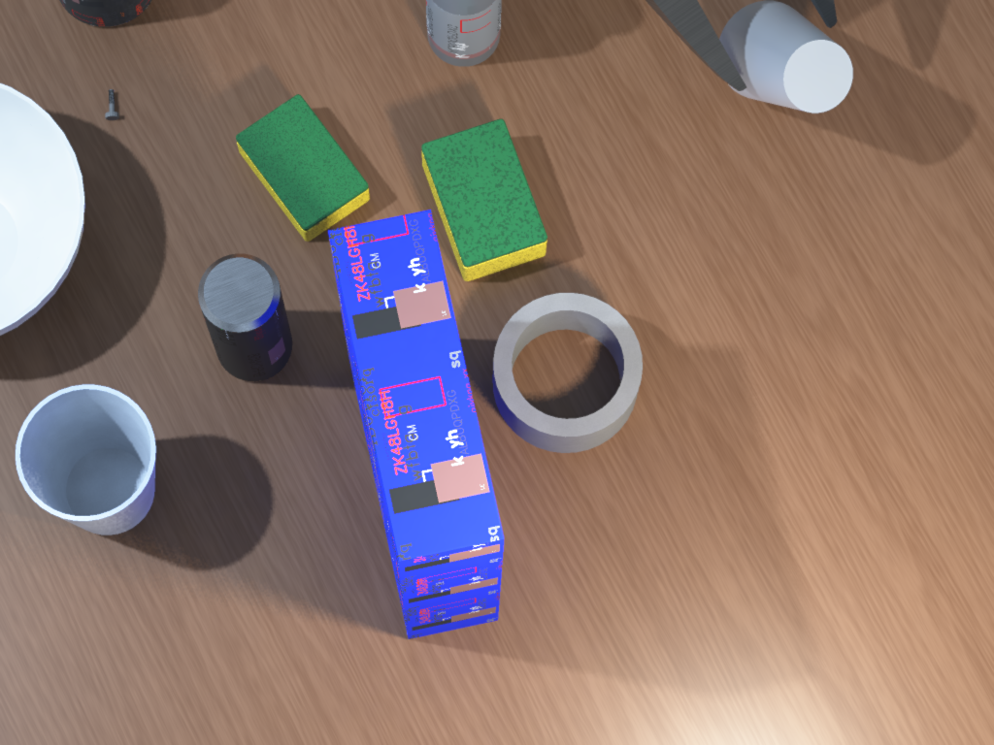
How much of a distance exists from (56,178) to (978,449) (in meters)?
0.66

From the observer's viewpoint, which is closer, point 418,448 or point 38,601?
point 418,448

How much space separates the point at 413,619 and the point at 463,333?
0.23 m

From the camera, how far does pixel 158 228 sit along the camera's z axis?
6.060 feet

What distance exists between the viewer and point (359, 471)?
1804 millimetres

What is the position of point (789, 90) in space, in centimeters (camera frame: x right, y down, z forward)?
(19.3, -18.6, 174.2)

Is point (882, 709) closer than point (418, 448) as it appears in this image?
No

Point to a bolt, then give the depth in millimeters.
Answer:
(112, 112), 1859 millimeters

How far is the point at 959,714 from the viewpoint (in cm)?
176.6

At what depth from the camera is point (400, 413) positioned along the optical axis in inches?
60.01

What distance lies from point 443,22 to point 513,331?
0.22 meters

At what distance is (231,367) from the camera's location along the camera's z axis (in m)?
1.79

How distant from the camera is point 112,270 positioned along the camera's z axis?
1.84 meters

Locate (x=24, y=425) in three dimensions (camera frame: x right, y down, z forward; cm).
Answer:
(-30.3, 3.4, 169.4)

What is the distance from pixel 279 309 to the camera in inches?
67.29

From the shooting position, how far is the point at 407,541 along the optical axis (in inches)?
59.25

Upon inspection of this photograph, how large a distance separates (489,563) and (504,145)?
1.218 feet
